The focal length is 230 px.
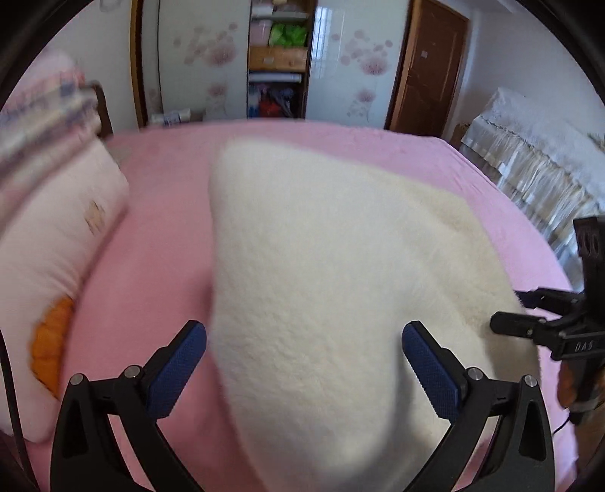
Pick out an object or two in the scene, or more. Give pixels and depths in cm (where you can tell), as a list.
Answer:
- thick cream fleece garment (333, 273)
- pink bed (159, 242): 45.5 cm
- wardrobe (278, 57): 125.0 cm

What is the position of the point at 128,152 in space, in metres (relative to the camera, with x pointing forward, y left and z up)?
(0.780, 0.807, 0.488)

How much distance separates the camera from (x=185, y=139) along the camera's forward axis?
34.55 inches

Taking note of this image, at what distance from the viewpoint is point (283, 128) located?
1.001 meters

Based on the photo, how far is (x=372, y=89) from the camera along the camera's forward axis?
4.640 feet

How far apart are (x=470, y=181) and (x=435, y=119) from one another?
1.986 meters

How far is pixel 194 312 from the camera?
0.358 meters

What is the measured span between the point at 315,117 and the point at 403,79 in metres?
0.824

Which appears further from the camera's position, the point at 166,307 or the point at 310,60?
the point at 310,60

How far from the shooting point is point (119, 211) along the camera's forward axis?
382 millimetres

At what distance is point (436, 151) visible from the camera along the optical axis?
3.494ft

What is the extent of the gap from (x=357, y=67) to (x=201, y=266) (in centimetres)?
178.0

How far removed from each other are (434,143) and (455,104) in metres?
1.717

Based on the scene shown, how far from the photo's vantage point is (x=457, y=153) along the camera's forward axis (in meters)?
1.124

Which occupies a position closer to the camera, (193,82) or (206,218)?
(206,218)

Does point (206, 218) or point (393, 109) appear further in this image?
point (393, 109)

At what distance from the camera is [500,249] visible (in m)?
0.548

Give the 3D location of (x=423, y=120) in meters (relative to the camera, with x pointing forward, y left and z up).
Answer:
(2.145, -1.454, 1.619)
